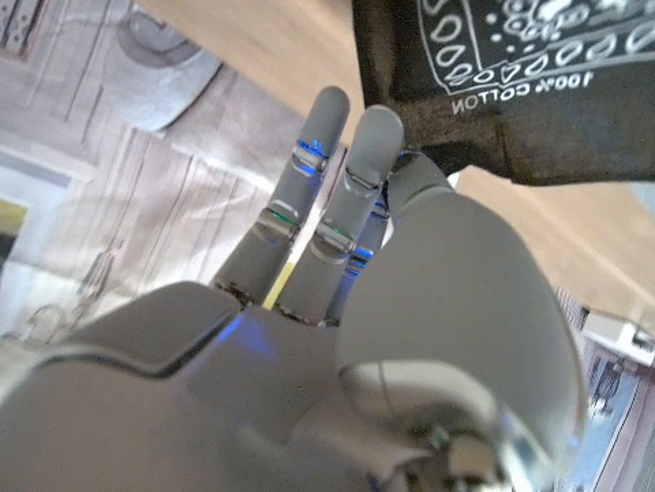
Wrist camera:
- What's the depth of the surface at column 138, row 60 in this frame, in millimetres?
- It's 358 mm away.
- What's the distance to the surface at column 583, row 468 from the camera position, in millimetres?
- Roughly 612 mm.
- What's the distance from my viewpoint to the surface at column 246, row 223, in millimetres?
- 382 mm from the camera.
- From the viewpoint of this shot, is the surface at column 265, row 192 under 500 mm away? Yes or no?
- Yes
